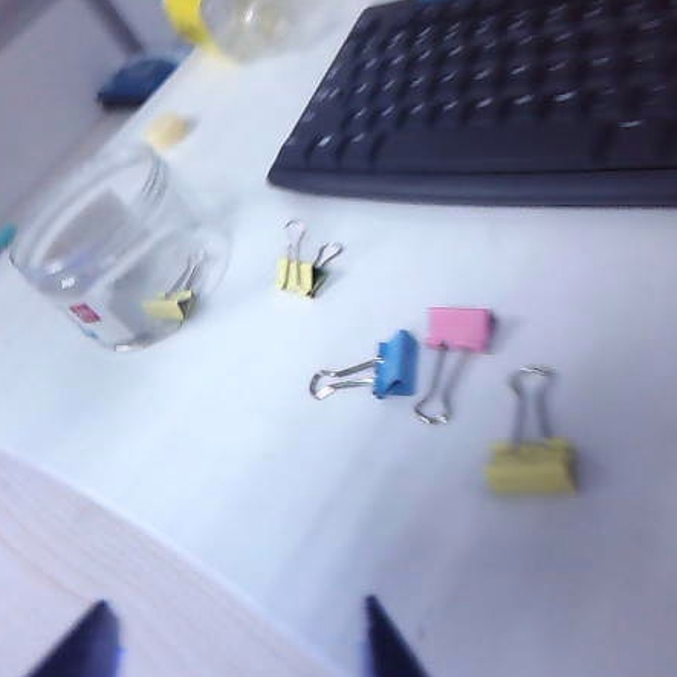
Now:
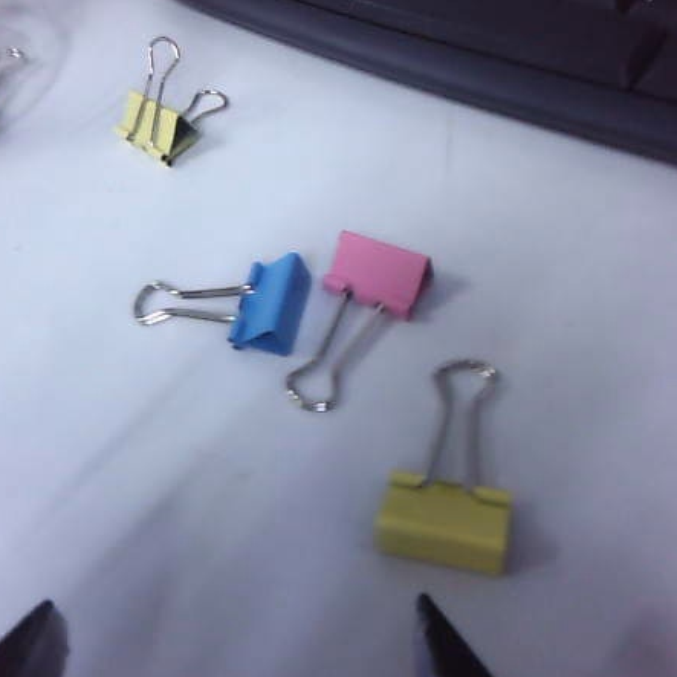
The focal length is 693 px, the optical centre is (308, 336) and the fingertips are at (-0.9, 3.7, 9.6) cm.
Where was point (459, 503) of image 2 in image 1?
[536, 453]
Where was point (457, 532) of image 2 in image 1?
[535, 468]
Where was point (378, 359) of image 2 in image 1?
[472, 381]
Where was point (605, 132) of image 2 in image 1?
[591, 199]
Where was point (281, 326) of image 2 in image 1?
[405, 376]
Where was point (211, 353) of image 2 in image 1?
[364, 405]
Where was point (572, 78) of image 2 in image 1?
[558, 172]
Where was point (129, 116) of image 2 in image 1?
[281, 274]
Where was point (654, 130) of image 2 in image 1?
[622, 190]
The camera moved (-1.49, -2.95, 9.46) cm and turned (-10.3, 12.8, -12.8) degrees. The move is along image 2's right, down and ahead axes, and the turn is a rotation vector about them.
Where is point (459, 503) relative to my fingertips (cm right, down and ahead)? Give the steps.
In image 1: (536, 453)
Lens distortion: small
Without the rotation = (536, 453) rotated by (10.3, -12.8, 12.8) degrees = (356, 353)
Shift in y = 353 - 503 = -150 px
Pixels from centre = 353 - 336 = 17 px
Depth = (focal length · move down - pixels from centre · move ahead) / shift = (693 · (-2.95) - 17 · 9.46) / (-150) = (-2044.35 - 160.82) / (-150) = -2205.17 / (-150) = 14.7 cm
Right of the camera = (x - centre x) · depth / focal length = (459 - 308) · 14.7 / 693 = 3.2 cm
Down from the camera = (y - centre y) · depth / focal length = (503 - 336) · 14.7 / 693 = 3.5 cm
Offset = (right, down, depth) - fingertips = (3.2, 3.5, 14.7) - (-0.9, 3.7, 9.6) = (4.1, -0.2, 5.1) cm
Between the fingers? no
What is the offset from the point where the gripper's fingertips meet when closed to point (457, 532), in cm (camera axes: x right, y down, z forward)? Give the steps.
In image 1: (535, 468)
Lens distortion: small
Without the rotation = (535, 468) rotated by (10.3, -12.8, 12.8) degrees = (352, 367)
Shift in y = 367 - 532 = -165 px
Pixels from centre = 367 - 336 = 31 px
Depth = (focal length · move down - pixels from centre · move ahead) / shift = (693 · (-2.95) - 31 · 9.46) / (-165) = (-2044.35 - 293.26) / (-165) = -2337.61 / (-165) = 14.2 cm
Right of the camera = (x - centre x) · depth / focal length = (457 - 308) · 14.2 / 693 = 3.1 cm
Down from the camera = (y - centre y) · depth / focal length = (532 - 336) · 14.2 / 693 = 4.0 cm
Offset = (right, down, depth) - fingertips = (3.1, 4.0, 14.2) - (-0.9, 3.7, 9.6) = (4.0, 0.3, 4.6) cm
Between the fingers? no
